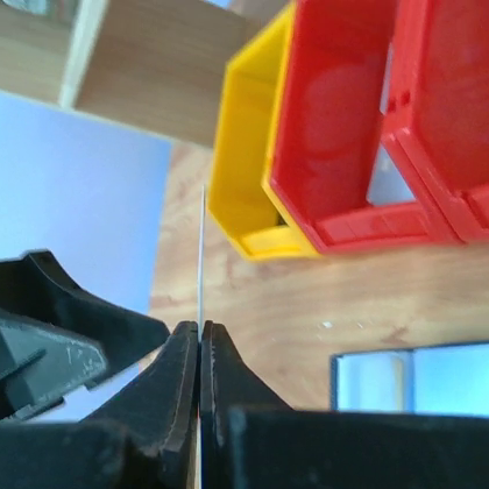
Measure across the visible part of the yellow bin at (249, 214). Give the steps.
Actual span ≈ 18.2 cm
Edges: (244, 47), (265, 259)
Span in pixels = √((265 - 244)² + (259 - 47)²) = 213 px
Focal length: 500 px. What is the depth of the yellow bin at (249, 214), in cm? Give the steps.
Distance = focal length × actual span / span in pixels = 500 × 18.2 / 213 = 42.7 cm
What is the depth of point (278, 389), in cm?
43.0
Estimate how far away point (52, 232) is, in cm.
86.9
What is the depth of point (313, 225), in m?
0.336
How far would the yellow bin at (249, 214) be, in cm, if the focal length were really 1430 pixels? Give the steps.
Distance = focal length × actual span / span in pixels = 1430 × 18.2 / 213 = 122.2 cm
